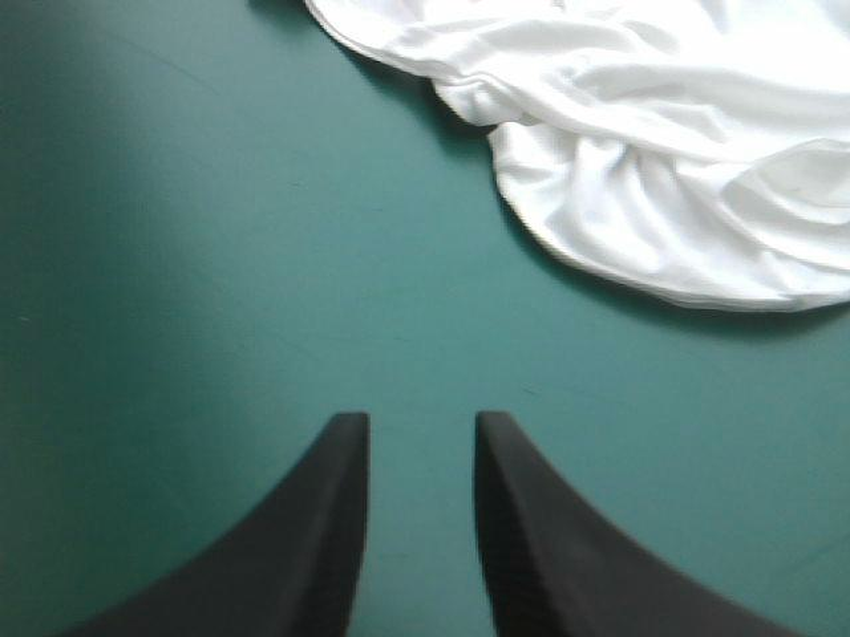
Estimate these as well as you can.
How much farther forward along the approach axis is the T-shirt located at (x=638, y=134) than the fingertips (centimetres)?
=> 22.0 centimetres
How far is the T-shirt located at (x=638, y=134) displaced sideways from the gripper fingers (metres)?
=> 0.105 metres to the right
